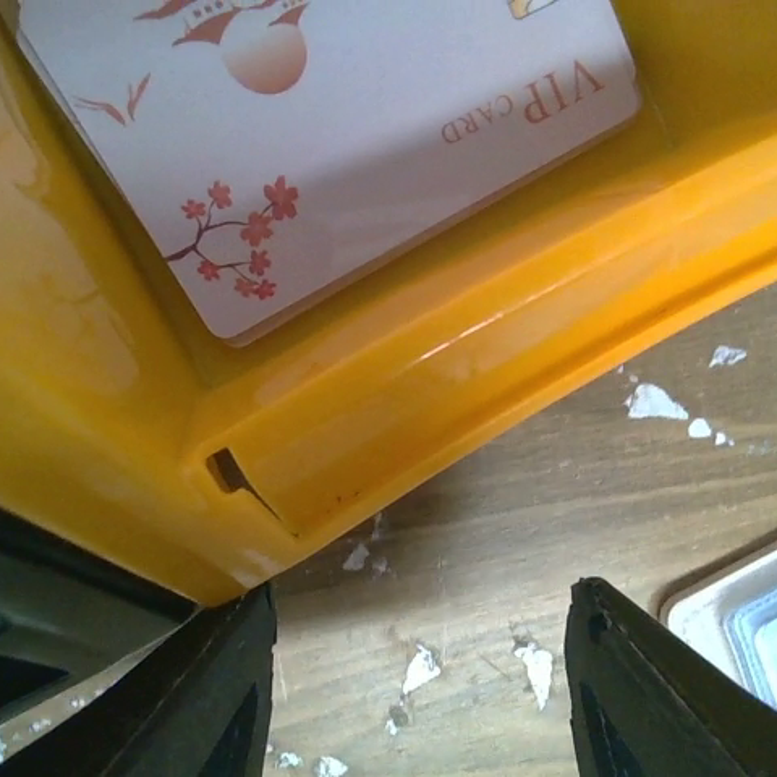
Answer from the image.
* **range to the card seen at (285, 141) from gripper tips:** 77 millimetres.
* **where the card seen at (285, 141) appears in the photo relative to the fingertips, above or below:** Above.
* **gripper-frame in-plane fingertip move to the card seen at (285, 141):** Left 21 millimetres and up 65 millimetres.
